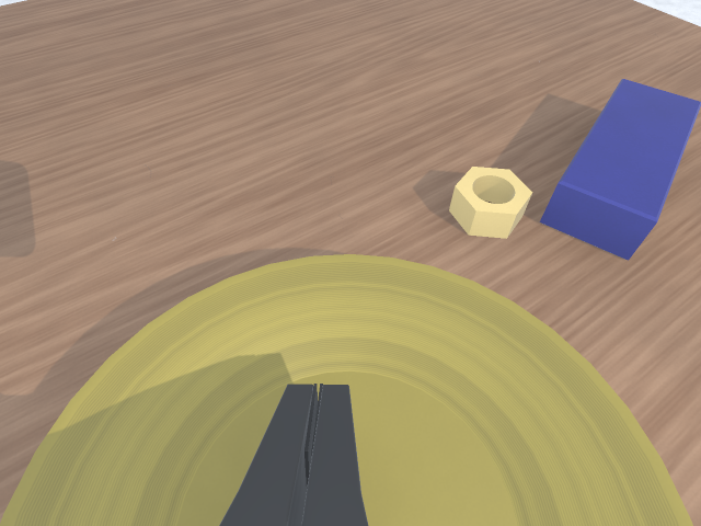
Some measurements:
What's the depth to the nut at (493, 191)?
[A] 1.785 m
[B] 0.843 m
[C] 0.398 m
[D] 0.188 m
[D]
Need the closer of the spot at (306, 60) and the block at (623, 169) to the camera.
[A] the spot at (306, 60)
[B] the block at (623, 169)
[B]
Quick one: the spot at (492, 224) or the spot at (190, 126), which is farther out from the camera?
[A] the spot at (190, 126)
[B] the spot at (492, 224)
[A]
